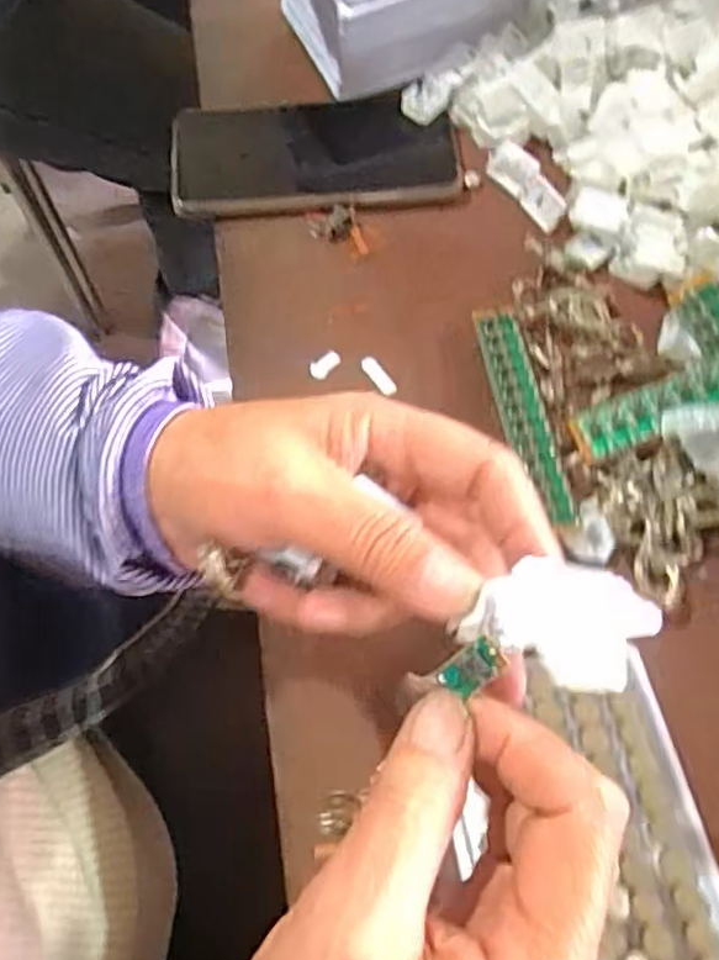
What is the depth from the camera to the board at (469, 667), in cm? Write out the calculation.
Edge pixels: (444, 690), (493, 643)
True span across the line of sight ~ 1.8 cm
Apparent span = sqrt((493 - 444)**2 + (690 - 643)**2) = 68 px
Focal length ~ 760 px
Depth = focal length * true span / apparent span = 760 * 1.8 / 68 = 20.1 cm
